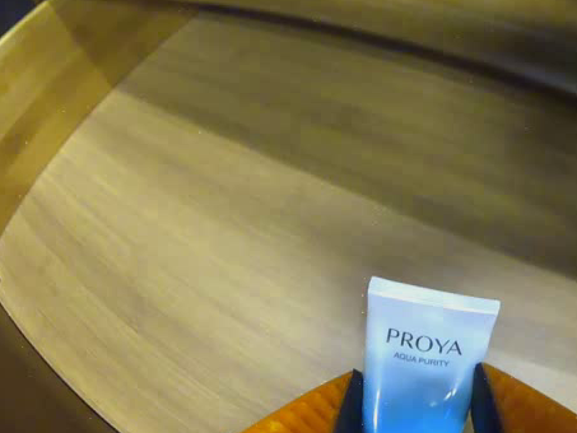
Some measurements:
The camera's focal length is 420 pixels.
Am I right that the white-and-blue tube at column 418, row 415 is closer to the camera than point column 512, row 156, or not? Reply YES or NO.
YES
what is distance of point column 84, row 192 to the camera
24.8 cm
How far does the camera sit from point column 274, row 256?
19.1 cm
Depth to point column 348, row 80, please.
22.9 cm
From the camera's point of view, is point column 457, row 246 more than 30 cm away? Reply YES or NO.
NO
